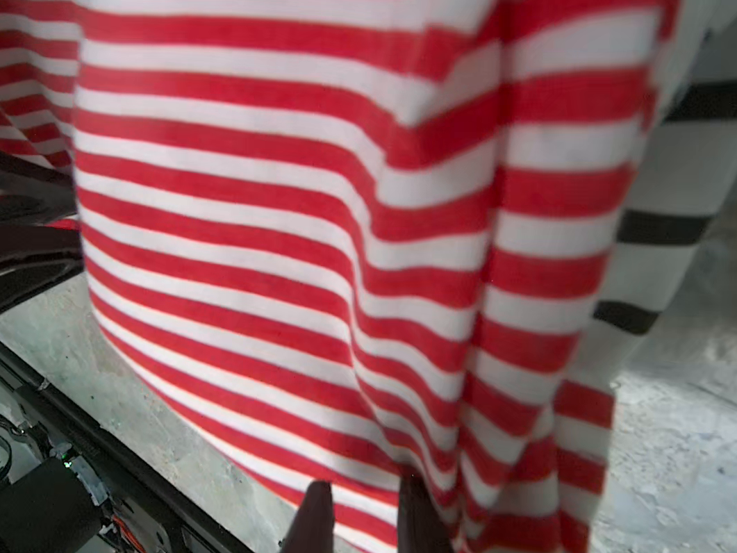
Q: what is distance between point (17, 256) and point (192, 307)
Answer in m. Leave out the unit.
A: 0.080
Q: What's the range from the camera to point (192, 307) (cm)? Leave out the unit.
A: 10.4
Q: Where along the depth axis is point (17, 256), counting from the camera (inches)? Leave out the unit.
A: 5.5
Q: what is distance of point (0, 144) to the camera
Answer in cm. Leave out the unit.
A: 15.3
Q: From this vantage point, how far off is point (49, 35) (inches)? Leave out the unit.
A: 4.9
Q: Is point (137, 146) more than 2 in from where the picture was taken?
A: Yep
